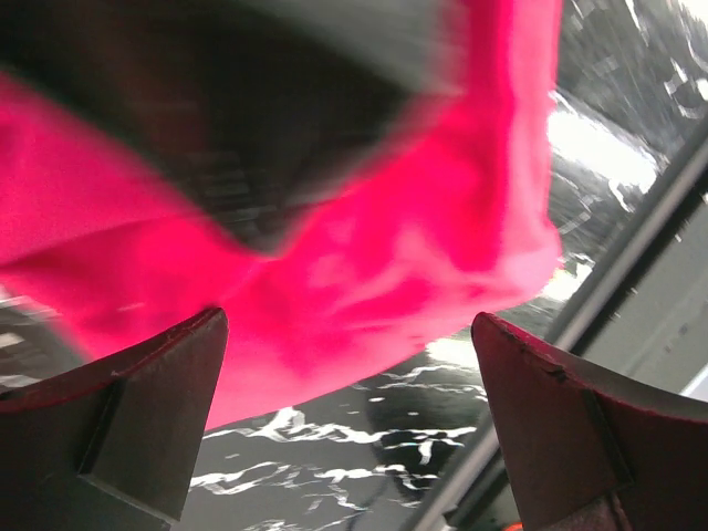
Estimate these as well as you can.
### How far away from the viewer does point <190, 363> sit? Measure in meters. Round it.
about 0.12 m

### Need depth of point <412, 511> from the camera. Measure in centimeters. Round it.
about 32 cm

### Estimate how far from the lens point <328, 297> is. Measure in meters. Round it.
about 0.15 m

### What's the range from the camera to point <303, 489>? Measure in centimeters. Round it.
about 27 cm

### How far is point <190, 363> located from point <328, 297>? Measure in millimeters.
about 53 mm

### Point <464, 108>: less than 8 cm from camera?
nope

